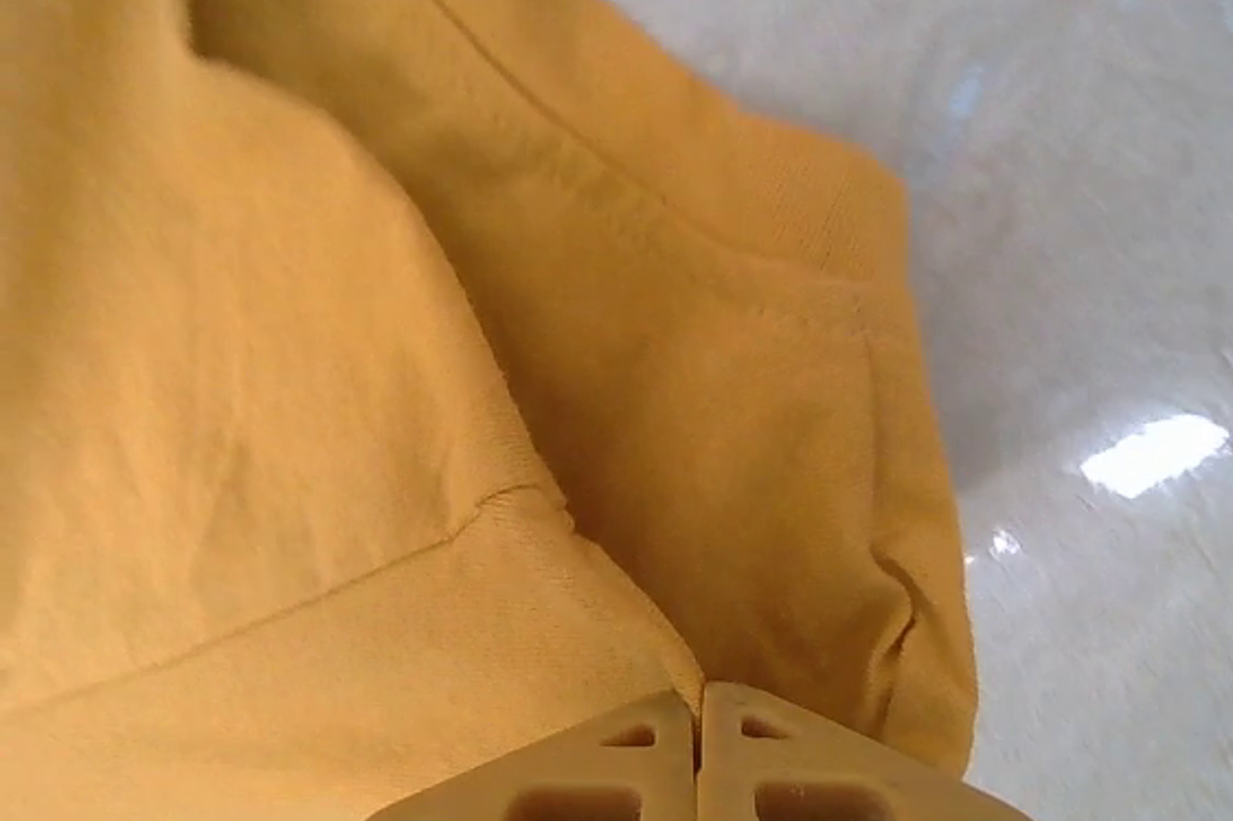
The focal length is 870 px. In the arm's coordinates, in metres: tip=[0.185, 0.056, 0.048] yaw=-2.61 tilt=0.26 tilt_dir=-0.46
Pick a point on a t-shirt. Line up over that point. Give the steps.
T-shirt: at (330, 336)
Going straight down, the gripper lands at: (735, 606)
Offset right in the picture ≈ -0.061 m
Offset up in the picture ≈ 0.037 m
Picture right, in the arm's axes = (cos(yaw), sin(yaw)) = (cos(-2.61), sin(-2.61)) = (-0.862, -0.507)
Picture up, in the arm's axes = (-sin(yaw), cos(yaw)) = (0.507, -0.862)
Move = offset right × picture right + offset up × picture up = -0.061 × (-0.862, -0.507) + 0.037 × (0.507, -0.862) = (0.071, -0.001) m
New position = tip + move = (0.185, 0.056) + (0.071, -0.001) = (0.256, 0.055) m
Distance to move = √(0.071² + (-0.001)²) = 0.071 m
Lined up already (within 0.02 m)? 0.071 ≥ 0.02, so no
